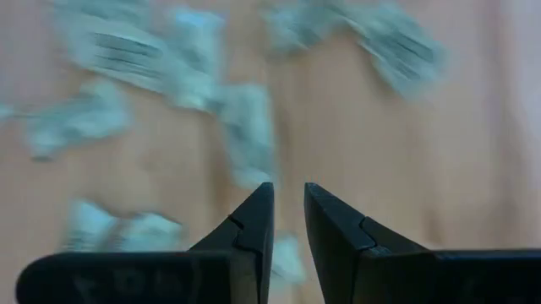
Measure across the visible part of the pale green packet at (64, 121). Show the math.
Real size ≈ 6.0 cm
Edges: (27, 135), (126, 100)
Apparent size = √((126 − 27)² + (135 − 100)²) = 105 px
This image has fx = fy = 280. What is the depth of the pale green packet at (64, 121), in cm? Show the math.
Depth = focal length × real size / apparent size = 280 × 6.0 / 105 = 16.0 cm
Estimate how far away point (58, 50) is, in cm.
15.6
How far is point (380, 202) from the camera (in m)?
0.15
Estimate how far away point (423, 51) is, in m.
0.14
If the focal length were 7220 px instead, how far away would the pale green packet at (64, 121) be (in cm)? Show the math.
Depth = focal length × real size / apparent size = 7220 × 6.0 / 105 = 412.6 cm
